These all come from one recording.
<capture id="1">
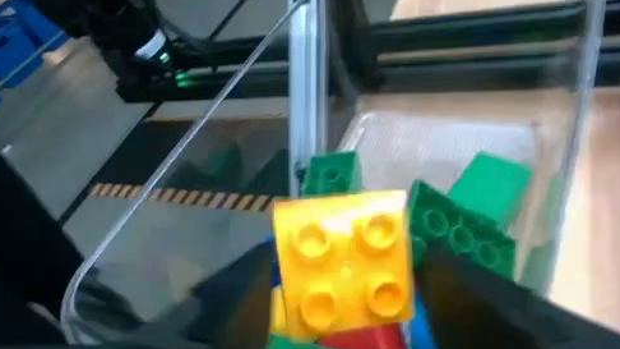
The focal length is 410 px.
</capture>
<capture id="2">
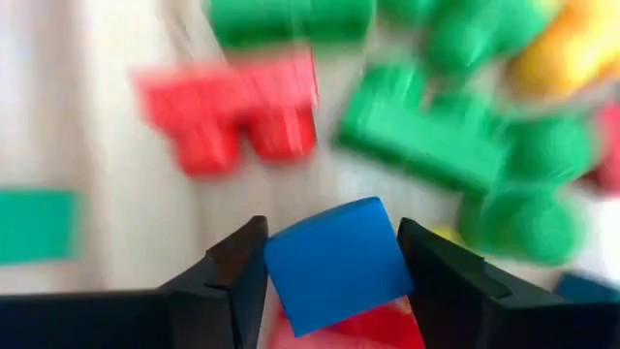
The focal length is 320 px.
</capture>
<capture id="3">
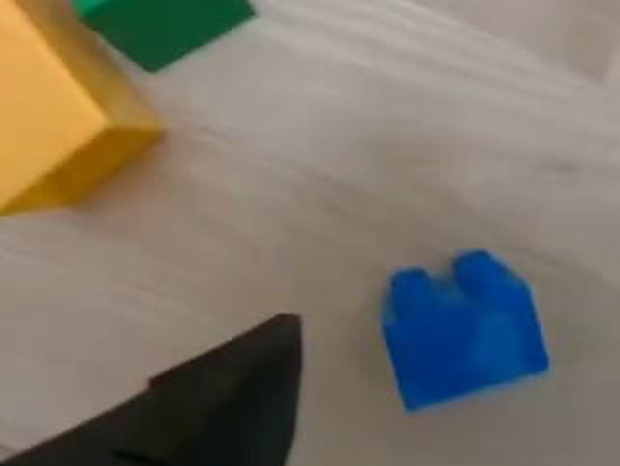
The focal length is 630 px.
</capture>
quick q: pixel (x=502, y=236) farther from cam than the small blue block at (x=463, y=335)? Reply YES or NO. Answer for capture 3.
YES.
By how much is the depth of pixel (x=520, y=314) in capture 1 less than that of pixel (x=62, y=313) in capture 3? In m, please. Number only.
0.10
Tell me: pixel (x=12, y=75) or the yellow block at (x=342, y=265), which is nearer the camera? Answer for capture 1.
yellow block at (x=342, y=265)
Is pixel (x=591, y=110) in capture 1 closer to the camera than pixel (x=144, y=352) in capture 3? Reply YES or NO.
NO.
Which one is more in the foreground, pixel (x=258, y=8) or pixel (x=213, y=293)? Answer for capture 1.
pixel (x=213, y=293)
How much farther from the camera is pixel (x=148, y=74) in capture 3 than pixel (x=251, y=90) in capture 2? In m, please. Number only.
0.04
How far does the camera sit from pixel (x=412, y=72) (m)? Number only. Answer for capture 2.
0.13
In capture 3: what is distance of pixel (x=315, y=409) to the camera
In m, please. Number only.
0.16
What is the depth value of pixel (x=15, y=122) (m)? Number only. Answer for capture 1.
2.52
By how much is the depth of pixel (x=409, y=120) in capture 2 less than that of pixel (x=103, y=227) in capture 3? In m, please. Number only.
0.04
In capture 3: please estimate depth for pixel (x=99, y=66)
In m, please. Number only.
0.15
